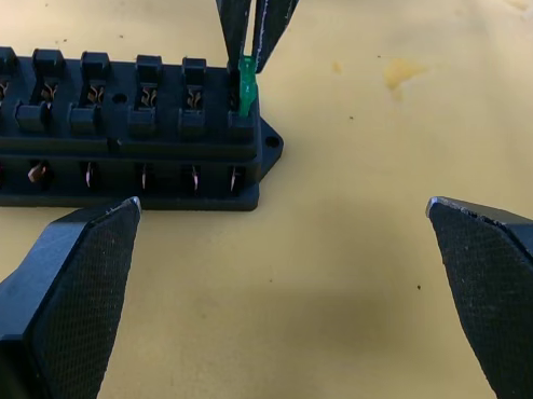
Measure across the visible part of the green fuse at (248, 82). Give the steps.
Real size ≈ 1.7 cm
Opposite edges: (248, 56), (248, 113)
Apparent size = 113 − 56 = 57 px
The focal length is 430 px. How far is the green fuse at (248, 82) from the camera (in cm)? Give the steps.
Distance from the camera = focal length × real size / apparent size = 430 × 1.7 / 57 = 12.8 cm
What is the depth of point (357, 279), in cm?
12.7
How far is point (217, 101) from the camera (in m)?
0.13
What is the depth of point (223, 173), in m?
0.13
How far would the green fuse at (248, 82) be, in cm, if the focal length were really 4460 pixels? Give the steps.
Distance from the camera = focal length × real size / apparent size = 4460 × 1.7 / 57 = 133.0 cm
